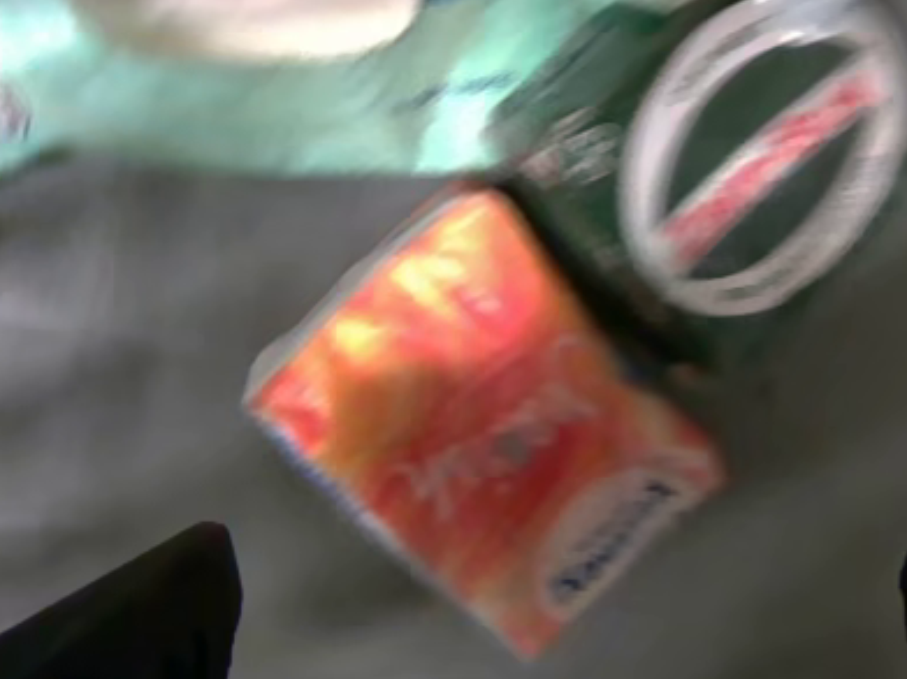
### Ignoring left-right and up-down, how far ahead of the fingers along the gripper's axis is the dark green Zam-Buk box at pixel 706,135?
0.047 meters

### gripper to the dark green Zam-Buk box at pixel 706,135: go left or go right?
right

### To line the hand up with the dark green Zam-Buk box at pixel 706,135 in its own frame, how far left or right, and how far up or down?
0.023 meters right; 0.044 meters up

